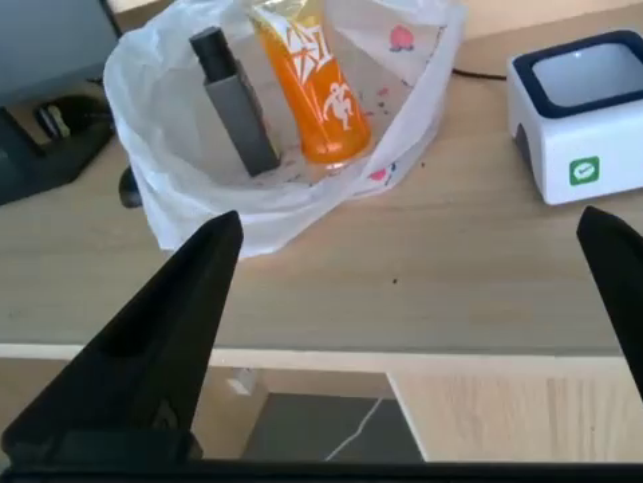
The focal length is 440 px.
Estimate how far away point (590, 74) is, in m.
0.315
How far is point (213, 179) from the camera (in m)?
0.450
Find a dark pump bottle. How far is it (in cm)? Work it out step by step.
Position in the image: (229, 109)
Opposite edges: (217, 110), (252, 93)
Size in pixels = √((252 − 217)² + (110 − 93)²) = 39 px
Physical size ≈ 3.7 cm
Depth = focal length × physical size ÷ size in pixels = 440 × 3.7 ÷ 39 = 41.7 cm
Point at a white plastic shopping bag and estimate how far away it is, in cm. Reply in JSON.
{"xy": [184, 201], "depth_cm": 35.7}
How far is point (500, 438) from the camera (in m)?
0.301
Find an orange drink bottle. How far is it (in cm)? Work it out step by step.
Position in the image: (311, 81)
Opposite edges: (283, 89), (339, 67)
Size in pixels = √((339 − 283)² + (89 − 67)²) = 60 px
Physical size ≈ 5.0 cm
Depth = focal length × physical size ÷ size in pixels = 440 × 5.0 ÷ 60 = 36.7 cm
